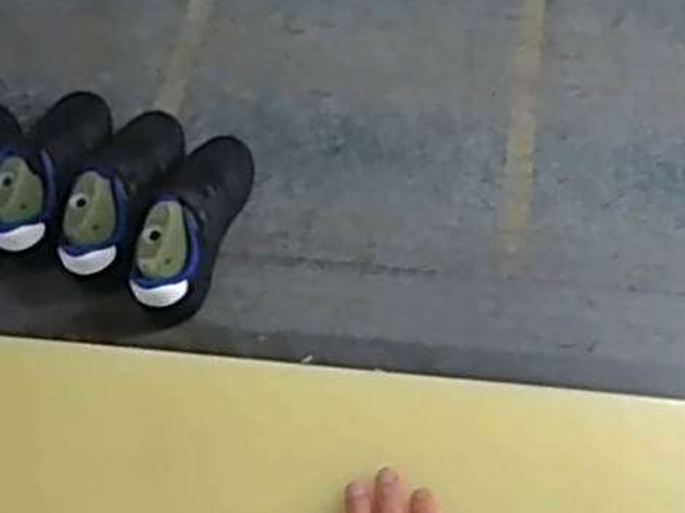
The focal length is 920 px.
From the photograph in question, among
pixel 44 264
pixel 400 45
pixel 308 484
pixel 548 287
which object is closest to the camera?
pixel 308 484

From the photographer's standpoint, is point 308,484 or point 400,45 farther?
point 400,45

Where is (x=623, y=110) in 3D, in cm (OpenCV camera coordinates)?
(27.7, -14.5, 89.6)

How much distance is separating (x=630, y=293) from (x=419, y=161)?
23.9cm

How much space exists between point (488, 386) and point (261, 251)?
0.265 metres

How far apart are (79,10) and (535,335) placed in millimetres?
603

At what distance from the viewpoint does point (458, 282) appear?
806mm

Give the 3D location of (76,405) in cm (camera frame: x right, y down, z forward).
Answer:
(-20.2, 11.6, 72.8)

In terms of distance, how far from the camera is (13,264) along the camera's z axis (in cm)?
88.6

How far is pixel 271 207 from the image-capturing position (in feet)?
2.854

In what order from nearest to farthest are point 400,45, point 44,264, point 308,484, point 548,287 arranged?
point 308,484
point 548,287
point 44,264
point 400,45

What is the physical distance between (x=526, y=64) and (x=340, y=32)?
197 mm

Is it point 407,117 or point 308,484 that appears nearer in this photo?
point 308,484

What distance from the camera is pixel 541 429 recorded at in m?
0.661

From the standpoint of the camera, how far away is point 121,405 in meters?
0.726

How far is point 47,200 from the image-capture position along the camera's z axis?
831 millimetres

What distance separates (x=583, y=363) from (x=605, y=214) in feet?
0.512

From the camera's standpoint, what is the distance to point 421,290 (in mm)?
805

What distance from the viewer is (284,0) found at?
39.93 inches

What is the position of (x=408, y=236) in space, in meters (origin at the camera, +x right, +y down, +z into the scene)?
(0.061, -0.017, 0.838)

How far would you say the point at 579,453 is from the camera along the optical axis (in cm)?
65.0

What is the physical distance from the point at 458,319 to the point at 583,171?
0.202m

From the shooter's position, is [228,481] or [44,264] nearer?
[228,481]
